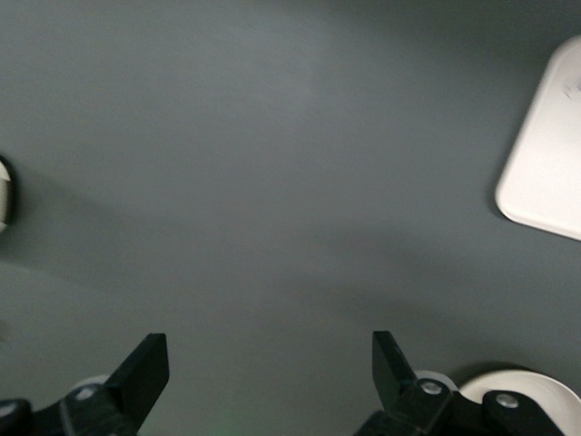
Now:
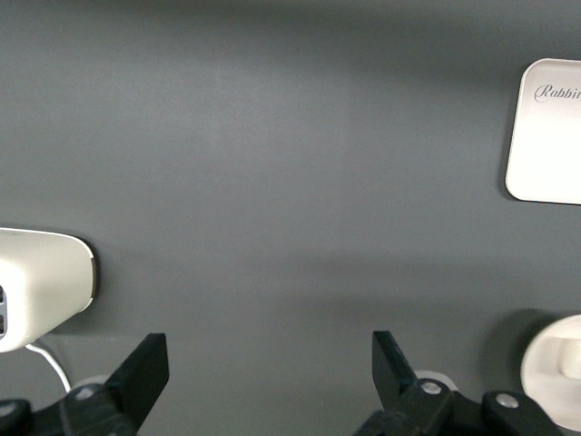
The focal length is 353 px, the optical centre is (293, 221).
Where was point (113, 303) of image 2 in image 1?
[28, 234]
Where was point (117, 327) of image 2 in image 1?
[30, 259]
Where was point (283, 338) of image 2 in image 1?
[200, 312]
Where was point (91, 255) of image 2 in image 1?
[7, 178]
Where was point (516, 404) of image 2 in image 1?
on the gripper
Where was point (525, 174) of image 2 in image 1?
[523, 188]
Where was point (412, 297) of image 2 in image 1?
[351, 303]
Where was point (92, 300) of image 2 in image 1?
[5, 226]
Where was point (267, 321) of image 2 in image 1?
[185, 290]
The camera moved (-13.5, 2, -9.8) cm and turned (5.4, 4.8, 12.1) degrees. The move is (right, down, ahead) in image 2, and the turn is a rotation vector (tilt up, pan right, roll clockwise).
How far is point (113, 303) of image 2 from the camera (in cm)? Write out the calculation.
Match in image 1: (28, 234)
Lens distortion: small
With the camera's turn undone = (28, 234) rotated by (-5.4, -4.8, -12.1) degrees = (-13, 333)
Parallax in x = -13 − 113 = -126 px
Pixels from centre = -13 − 293 = -306 px
Depth = (focal length × move right − pixels from centre × move ahead) / parallax = (353 × (-13.5) − (-306) × (-9.8)) / (-126) = (-4765.5 − 2998.8) / (-126) = -7764.3 / (-126) = 61.6 cm
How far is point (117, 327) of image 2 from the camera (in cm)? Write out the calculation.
Match in image 1: (30, 259)
Lens distortion: small
With the camera's turn undone = (30, 259) rotated by (-5.4, -4.8, -12.1) degrees = (-7, 360)
Parallax in x = -7 − 117 = -124 px
Pixels from centre = -7 − 293 = -300 px
Depth = (focal length × move right − pixels from centre × move ahead) / parallax = (353 × (-13.5) − (-300) × (-9.8)) / (-124) = (-4765.5 − 2940) / (-124) = -7705.5 / (-124) = 62.1 cm
